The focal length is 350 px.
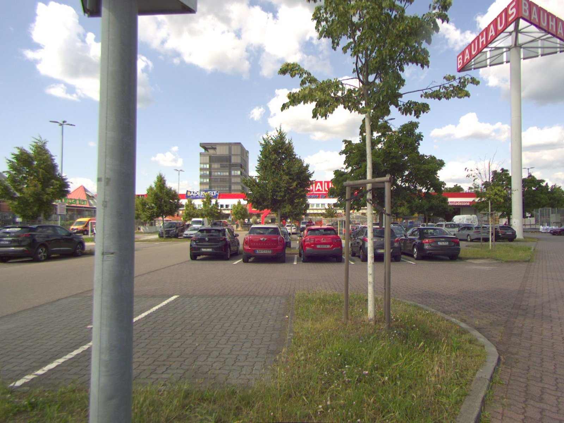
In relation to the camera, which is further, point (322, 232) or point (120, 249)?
point (322, 232)

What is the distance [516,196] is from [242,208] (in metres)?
49.4

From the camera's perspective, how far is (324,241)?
45.9 ft

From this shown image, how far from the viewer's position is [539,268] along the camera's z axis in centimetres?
1113

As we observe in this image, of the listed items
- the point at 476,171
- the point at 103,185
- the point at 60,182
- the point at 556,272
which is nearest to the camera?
the point at 103,185

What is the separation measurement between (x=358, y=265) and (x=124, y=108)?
37.4 ft

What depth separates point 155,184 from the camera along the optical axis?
37167 mm

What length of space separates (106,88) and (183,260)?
43.2ft

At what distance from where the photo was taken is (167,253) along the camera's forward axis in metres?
17.8

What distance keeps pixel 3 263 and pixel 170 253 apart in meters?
6.51

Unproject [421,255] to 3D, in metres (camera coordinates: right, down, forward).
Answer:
(6.45, 1.97, 15.81)

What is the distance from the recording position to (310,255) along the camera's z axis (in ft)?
48.4

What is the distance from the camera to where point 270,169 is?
749 inches

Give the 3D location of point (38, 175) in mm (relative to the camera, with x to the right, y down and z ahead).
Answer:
(-13035, -1838, 19158)

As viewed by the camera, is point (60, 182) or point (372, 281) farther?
point (60, 182)

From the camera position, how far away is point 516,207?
3370cm

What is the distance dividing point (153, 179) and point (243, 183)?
22243mm

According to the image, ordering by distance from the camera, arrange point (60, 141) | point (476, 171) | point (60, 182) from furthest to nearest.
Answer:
point (60, 141) → point (60, 182) → point (476, 171)

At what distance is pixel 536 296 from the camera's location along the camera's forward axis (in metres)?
6.83

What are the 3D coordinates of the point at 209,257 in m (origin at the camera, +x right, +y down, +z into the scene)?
(-3.25, 2.00, 15.82)

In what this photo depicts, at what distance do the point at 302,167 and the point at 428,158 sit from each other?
22.8 feet

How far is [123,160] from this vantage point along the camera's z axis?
211cm

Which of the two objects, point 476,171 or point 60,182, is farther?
point 60,182
